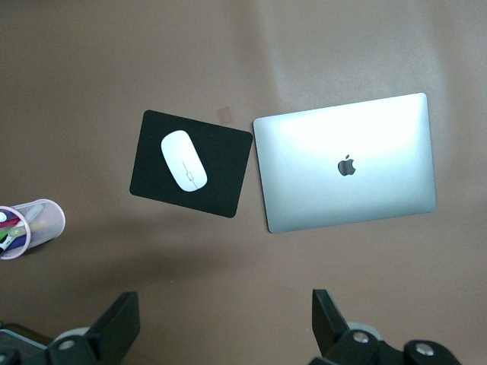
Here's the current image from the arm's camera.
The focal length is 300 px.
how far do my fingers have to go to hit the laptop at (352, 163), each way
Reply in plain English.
To get to the laptop at (352, 163): 19.9 cm to the right, 7.1 cm up and 36.5 cm forward.

